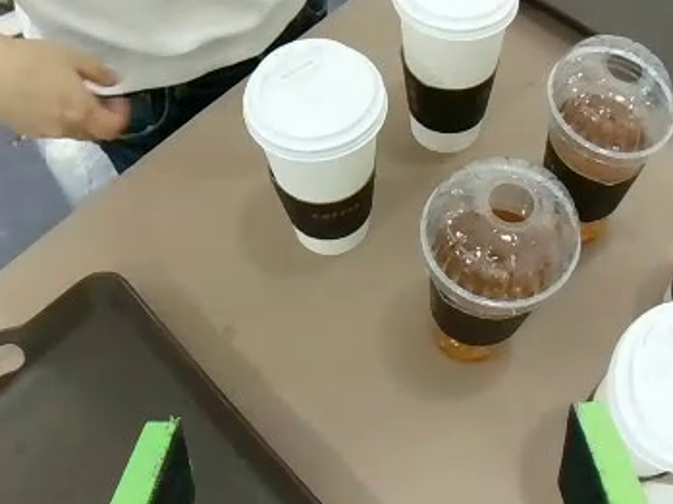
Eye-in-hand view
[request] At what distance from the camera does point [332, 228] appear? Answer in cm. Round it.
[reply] around 51 centimeters
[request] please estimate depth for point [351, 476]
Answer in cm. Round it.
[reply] around 48 centimeters
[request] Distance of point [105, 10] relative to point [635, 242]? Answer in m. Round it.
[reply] around 0.50 meters
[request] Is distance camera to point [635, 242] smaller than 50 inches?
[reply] yes
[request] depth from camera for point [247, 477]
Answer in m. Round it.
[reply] around 0.48 meters
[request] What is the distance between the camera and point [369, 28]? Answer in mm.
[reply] around 667 millimeters
